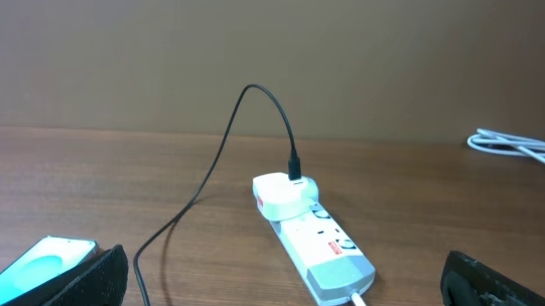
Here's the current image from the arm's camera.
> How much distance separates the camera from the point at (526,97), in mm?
566 millimeters
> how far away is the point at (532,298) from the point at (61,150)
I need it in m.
0.68 meters
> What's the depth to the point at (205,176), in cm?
51 centimeters
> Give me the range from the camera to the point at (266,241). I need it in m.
0.38 meters
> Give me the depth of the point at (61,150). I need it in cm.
59 centimeters
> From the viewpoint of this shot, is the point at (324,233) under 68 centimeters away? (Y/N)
Y
